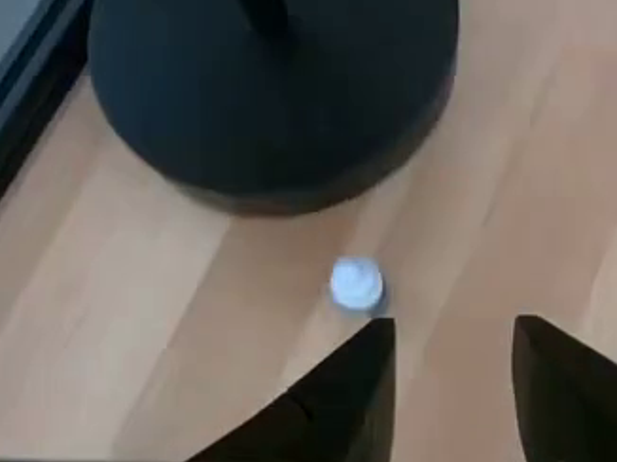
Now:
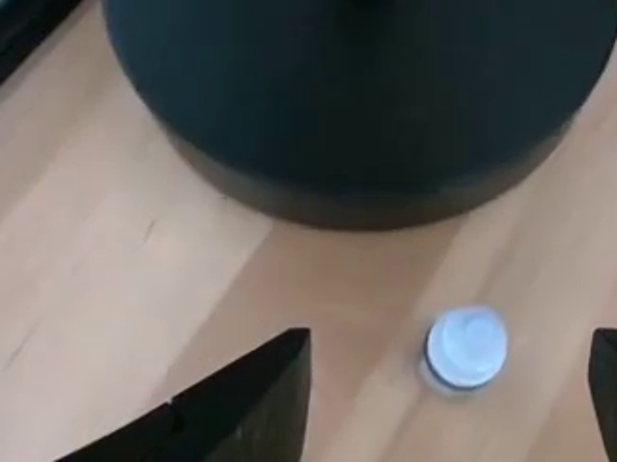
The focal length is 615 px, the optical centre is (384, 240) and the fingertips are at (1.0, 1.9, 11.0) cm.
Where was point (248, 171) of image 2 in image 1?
[209, 187]
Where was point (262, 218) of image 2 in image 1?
[223, 217]
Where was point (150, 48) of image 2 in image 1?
[130, 110]
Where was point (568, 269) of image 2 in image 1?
[445, 223]
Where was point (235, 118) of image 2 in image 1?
[192, 151]
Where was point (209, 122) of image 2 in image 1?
[177, 155]
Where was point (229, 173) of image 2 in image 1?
[197, 188]
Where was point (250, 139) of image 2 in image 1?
[207, 162]
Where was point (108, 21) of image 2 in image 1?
[98, 95]
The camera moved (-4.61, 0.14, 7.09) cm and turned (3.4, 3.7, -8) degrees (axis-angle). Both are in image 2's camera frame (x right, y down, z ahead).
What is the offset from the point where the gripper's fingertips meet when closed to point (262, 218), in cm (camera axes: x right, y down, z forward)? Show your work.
Same point in image 1: (223, 217)
Lens distortion: small
Corrected for the turn = (223, 217) rotated by (-3.4, -3.7, 8) degrees = (183, 228)
Disparity in x = 183 - 262 = -79 px
Pixels from centre = 183 - 384 = -201 px
Depth = (focal length * move right - pixels from centre * move ahead) / disparity = (615 * (-4.61) - (-201) * 7.09) / (-79) = (-2835.15 - (-1425.09)) / (-79) = -1410.06 / (-79) = 17.8 cm
Right of the camera = (x - centre x) * depth / focal length = (262 - 384) * 17.8 / 615 = -3.5 cm
Down from the camera = (y - centre y) * depth / focal length = (218 - 240) * 17.8 / 615 = -0.6 cm
Offset = (right, down, depth) - fingertips = (-3.5, -0.6, 17.8) - (1.0, 1.9, 11.0) = (-4.5, -2.5, 6.8) cm
Would closing now pinch that exact spot? no
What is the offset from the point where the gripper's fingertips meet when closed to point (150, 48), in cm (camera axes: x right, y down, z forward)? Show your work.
Same point in image 1: (130, 110)
Lens distortion: small
Corrected for the turn = (130, 110) rotated by (-3.4, -3.7, 8) degrees = (104, 107)
Disparity in y = 107 - 48 = 59 px
Pixels from centre = 107 - 240 = -133 px
Depth = (focal length * move down - pixels from centre * move ahead) / disparity = (615 * 0.14 - (-133) * 7.09) / 59 = (86.1 - (-942.97)) / 59 = 1029.07 / 59 = 17.4 cm
Right of the camera = (x - centre x) * depth / focal length = (150 - 384) * 17.4 / 615 = -6.6 cm
Down from the camera = (y - centre y) * depth / focal length = (48 - 240) * 17.4 / 615 = -5.4 cm
Offset = (right, down, depth) - fingertips = (-6.6, -5.4, 17.4) - (1.0, 1.9, 11.0) = (-7.6, -7.3, 6.4) cm
Would closing now pinch that exact spot? no
